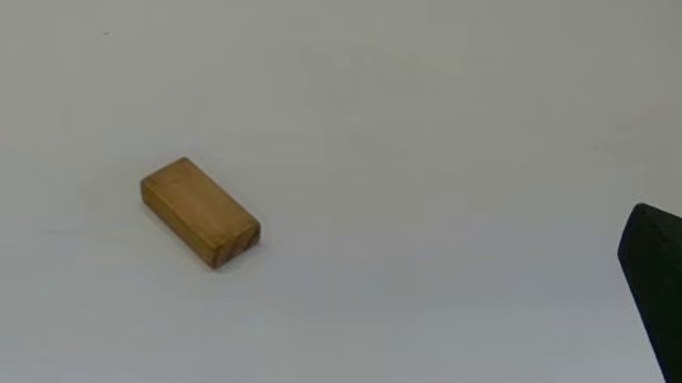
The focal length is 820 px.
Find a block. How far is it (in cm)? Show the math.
Position in the image: (187, 199)
Opposite edges: (177, 234), (221, 188)
Apparent size = √((221 - 177)² + (234 - 188)²) = 64 px
Physical size ≈ 3.2 cm
Distance = focal length · physical size / apparent size = 820 · 3.2 / 64 = 41.0 cm
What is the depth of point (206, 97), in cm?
48.1
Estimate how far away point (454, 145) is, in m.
0.45
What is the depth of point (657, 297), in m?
0.11
